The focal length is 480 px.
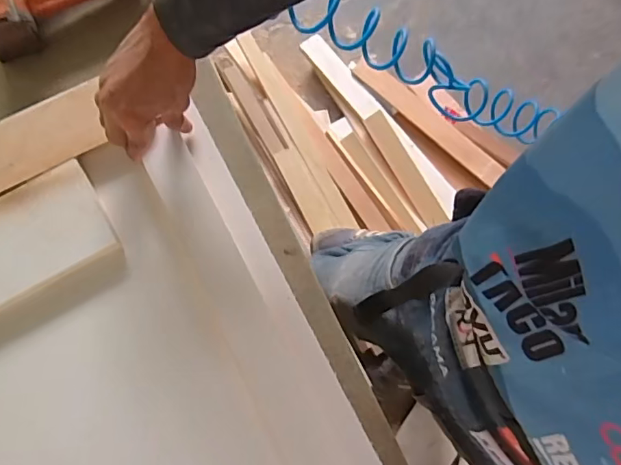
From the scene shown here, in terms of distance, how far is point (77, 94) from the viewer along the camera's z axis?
55.7 centimetres

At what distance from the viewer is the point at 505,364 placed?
372 mm

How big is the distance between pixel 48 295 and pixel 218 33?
1.033 feet

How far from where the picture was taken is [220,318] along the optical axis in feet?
1.69

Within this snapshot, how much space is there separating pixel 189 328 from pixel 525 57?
1410 mm

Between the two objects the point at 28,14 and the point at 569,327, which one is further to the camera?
the point at 28,14

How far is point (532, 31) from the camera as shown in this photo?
4.874ft

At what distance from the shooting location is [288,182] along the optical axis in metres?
1.26

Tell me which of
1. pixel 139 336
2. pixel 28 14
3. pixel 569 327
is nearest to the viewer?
pixel 569 327

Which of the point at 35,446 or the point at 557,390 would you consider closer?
the point at 557,390

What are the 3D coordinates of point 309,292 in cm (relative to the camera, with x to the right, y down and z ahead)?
(-0.2, 6.9, 54.1)

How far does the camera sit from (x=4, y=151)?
1.782 feet

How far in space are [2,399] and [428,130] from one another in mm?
1182

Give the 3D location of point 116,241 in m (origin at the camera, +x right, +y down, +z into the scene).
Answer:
(-0.208, 0.011, 0.520)

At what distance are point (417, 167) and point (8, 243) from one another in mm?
1058

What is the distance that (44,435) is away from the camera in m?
0.47

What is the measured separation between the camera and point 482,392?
0.43 m

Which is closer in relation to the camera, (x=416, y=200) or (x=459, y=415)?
(x=459, y=415)

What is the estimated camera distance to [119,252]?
518mm

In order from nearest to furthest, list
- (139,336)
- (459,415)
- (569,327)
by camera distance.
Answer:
(569,327) < (459,415) < (139,336)

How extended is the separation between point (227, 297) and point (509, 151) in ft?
3.43

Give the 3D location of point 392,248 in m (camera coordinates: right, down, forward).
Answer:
(0.100, 0.021, 0.591)

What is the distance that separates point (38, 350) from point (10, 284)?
0.07 meters
